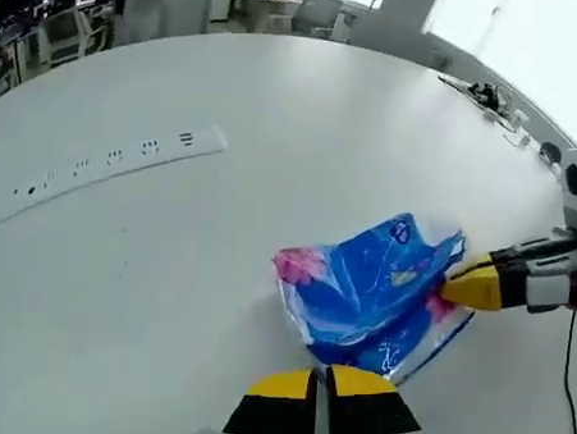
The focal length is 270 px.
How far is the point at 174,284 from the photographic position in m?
0.172

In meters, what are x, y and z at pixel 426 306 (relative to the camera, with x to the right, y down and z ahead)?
(0.093, 0.060, 0.159)

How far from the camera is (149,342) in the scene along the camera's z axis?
0.142m

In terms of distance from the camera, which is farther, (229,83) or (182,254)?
(229,83)

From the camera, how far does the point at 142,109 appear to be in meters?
0.312

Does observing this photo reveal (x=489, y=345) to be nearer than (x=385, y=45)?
Yes

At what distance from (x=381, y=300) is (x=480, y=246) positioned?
0.683 feet

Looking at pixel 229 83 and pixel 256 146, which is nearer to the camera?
pixel 256 146

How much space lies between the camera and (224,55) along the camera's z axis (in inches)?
19.48

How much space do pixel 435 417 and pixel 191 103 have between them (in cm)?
43.5

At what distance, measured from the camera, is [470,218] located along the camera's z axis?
0.289 meters

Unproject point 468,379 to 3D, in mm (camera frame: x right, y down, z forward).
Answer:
(144, 130, 153)

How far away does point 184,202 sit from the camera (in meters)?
0.220

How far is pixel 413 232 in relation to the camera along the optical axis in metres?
0.185

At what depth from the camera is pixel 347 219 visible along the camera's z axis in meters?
0.241

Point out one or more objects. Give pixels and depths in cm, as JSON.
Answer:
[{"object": "blue plastic package", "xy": [378, 296], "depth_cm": 14.4}]

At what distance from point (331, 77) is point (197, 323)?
51.3 centimetres

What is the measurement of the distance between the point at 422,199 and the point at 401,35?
1365 mm
